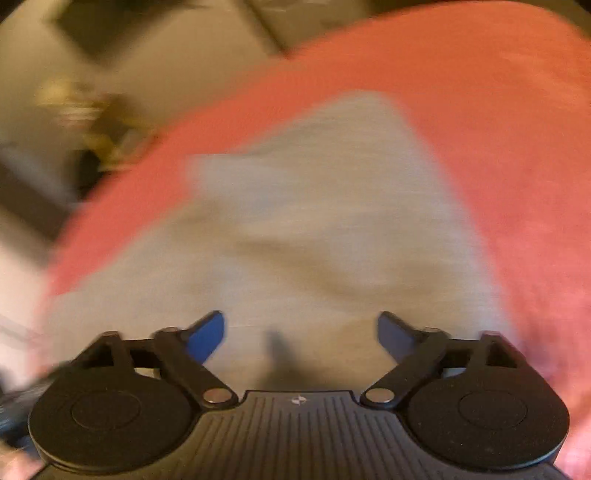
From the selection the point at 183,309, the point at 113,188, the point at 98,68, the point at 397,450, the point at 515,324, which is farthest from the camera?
the point at 98,68

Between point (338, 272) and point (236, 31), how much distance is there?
174.3 centimetres

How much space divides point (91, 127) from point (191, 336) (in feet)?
6.326

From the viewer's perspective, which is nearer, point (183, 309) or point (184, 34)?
point (183, 309)

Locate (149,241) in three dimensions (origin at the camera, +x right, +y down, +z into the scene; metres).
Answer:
(-0.185, -0.010, 0.302)

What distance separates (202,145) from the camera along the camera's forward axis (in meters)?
0.378

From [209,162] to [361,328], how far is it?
0.831 ft

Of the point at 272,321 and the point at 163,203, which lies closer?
the point at 272,321

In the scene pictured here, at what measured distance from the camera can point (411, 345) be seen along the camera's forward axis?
91 mm

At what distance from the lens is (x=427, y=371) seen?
0.065 metres

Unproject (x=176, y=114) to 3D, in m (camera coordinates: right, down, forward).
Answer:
(-0.863, -0.942, 1.628)

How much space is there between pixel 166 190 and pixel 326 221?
11.18 inches

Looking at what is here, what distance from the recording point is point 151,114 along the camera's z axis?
5.169ft

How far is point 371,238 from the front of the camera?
0.584 feet

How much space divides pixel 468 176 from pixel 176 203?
1.078ft

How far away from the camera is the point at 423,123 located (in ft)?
0.702

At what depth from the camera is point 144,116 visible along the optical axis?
1.569 m

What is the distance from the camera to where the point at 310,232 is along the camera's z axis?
20.0 centimetres

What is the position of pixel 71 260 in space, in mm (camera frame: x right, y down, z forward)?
(-567, 27, 510)

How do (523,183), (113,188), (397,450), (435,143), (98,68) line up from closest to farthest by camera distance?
(397,450) → (523,183) → (435,143) → (113,188) → (98,68)

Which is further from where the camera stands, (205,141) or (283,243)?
(205,141)

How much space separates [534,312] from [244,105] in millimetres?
432

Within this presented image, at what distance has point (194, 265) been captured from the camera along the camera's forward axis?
0.806ft
